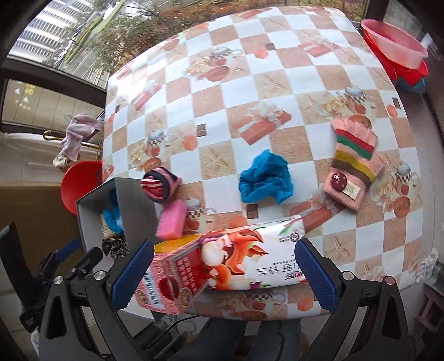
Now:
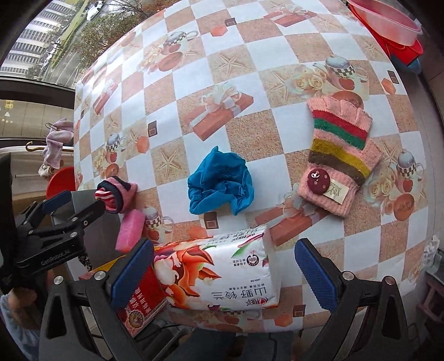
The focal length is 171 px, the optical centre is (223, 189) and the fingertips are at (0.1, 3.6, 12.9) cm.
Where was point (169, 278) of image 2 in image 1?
[217, 259]
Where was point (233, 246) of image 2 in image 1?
[279, 226]
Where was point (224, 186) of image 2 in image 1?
[273, 180]
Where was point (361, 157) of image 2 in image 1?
[369, 166]
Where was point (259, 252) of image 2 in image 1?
[299, 230]
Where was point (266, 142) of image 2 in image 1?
[300, 151]
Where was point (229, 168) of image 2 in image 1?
[277, 167]
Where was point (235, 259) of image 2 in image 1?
[281, 236]
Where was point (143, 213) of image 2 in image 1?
[185, 204]
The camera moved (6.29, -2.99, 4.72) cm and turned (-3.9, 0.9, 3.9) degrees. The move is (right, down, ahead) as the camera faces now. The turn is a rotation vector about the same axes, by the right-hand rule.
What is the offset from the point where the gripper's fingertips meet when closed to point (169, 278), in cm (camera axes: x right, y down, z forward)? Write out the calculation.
Match in image 1: (217, 259)
Lens distortion: too large to triangulate
Estimated depth ≈ 19.2 cm
Right of the camera ≈ -7.0 cm
Down from the camera ≈ 11.4 cm
Offset = (right, down, depth) - fingertips = (-7.0, 11.4, 19.2) - (0.1, 3.6, 12.9) = (-7.1, 7.8, 6.3) cm
Between the fingers? no
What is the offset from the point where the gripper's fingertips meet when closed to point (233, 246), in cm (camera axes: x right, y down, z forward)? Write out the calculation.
Match in image 1: (279, 226)
Lens distortion: too large to triangulate
Estimated depth ≈ 16.9 cm
Right of the camera ≈ 1.0 cm
Down from the camera ≈ 5.8 cm
Offset = (right, down, depth) - fingertips = (1.0, 5.8, 16.9) - (0.1, 3.6, 12.9) = (0.9, 2.2, 4.0) cm
Between the fingers? no
